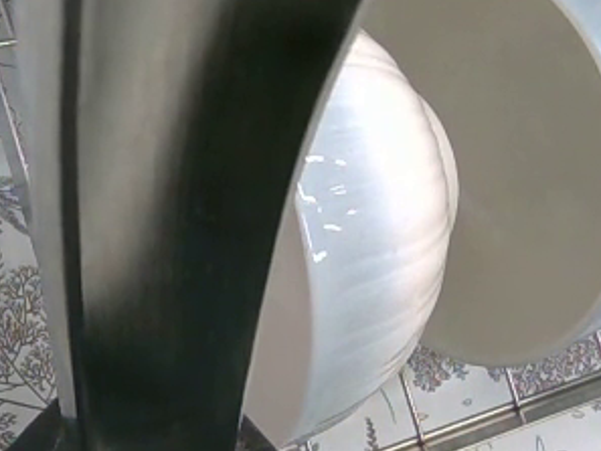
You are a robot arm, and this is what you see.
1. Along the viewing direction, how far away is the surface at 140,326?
79 millimeters
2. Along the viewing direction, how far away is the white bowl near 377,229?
159 millimeters
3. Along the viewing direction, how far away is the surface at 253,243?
77 millimeters
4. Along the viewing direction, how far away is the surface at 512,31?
198 millimeters
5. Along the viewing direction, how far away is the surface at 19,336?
266 millimeters
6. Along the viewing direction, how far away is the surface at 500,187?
209 millimeters
